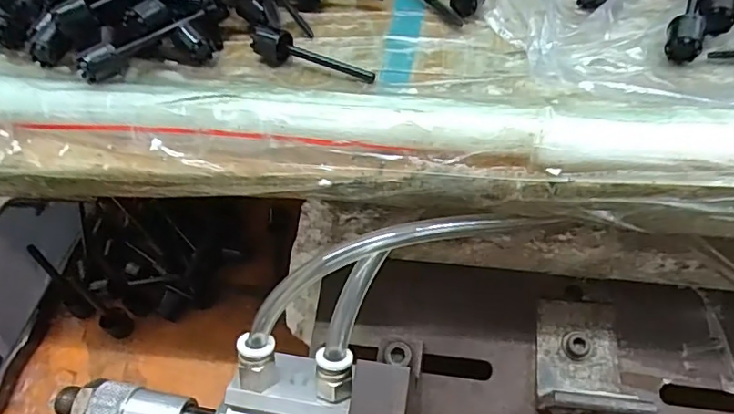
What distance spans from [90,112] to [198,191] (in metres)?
0.06

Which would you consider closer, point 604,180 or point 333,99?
point 604,180

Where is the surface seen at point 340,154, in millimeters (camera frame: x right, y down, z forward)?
(-10, -20, 211)

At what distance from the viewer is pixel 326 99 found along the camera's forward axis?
8.47 inches

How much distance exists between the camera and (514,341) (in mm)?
257

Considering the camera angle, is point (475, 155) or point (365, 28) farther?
point (365, 28)

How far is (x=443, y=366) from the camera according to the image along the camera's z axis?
25.5 cm

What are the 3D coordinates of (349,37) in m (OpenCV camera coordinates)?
(-0.009, -0.084, 0.271)

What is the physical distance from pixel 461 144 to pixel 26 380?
29.2 centimetres

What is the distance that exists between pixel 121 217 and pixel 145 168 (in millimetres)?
174

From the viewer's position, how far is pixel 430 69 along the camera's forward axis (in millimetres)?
249

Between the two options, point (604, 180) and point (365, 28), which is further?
point (365, 28)

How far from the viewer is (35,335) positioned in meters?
0.33

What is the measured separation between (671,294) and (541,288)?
0.192 ft

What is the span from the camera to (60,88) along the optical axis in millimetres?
241

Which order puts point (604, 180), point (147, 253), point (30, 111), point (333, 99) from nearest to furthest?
point (604, 180), point (333, 99), point (30, 111), point (147, 253)

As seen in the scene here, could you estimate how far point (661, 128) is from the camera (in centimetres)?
18.9

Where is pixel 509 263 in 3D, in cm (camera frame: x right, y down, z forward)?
(7.5, 3.0, 28.4)

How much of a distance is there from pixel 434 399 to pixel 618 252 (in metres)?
0.12

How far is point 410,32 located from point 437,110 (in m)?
0.08

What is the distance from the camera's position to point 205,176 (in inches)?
8.64

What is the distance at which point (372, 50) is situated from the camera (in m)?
0.26

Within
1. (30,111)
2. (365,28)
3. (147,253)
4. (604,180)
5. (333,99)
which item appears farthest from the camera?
(147,253)
